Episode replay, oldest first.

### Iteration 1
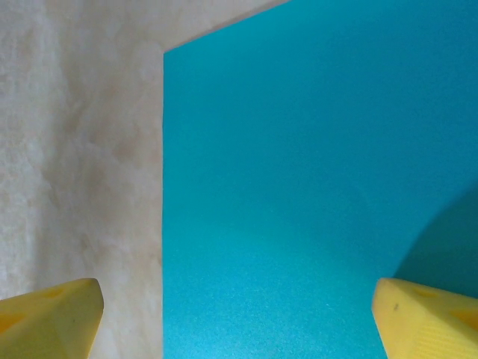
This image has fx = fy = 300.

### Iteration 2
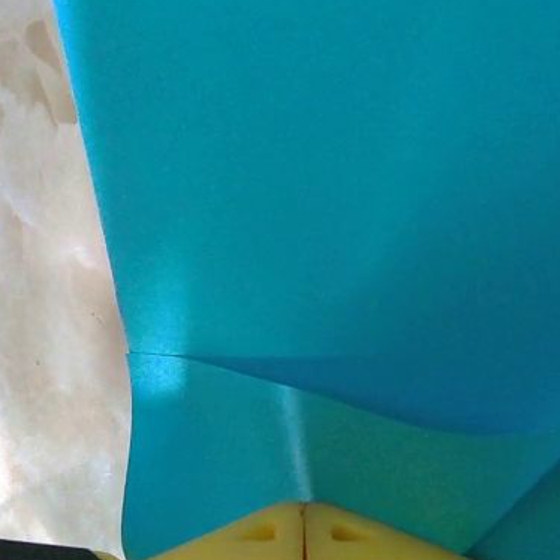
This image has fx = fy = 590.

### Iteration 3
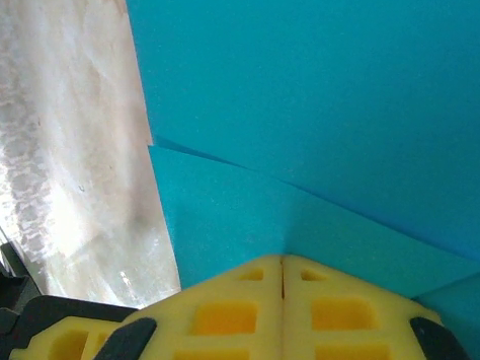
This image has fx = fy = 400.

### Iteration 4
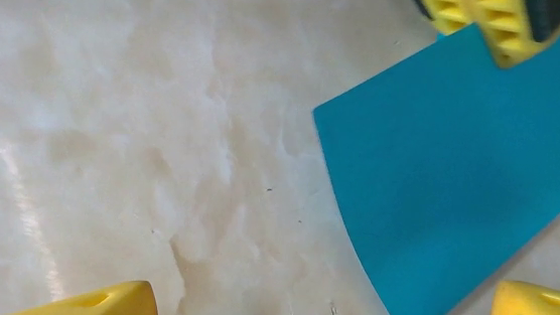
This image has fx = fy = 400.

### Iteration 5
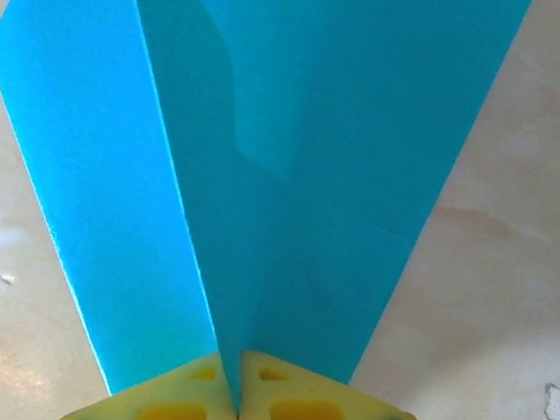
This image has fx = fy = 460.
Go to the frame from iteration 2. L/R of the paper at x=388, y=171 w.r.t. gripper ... Right.
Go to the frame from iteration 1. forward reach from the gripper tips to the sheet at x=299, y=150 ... 3.8 centimetres.
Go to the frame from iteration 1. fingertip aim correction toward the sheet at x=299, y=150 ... 2.3 centimetres to the right and 3.4 centimetres up.
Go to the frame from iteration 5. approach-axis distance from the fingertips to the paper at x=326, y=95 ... 2.5 centimetres.
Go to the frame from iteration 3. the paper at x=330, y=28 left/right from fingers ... 0.8 centimetres to the right.
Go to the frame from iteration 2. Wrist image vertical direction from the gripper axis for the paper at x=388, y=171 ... Up.
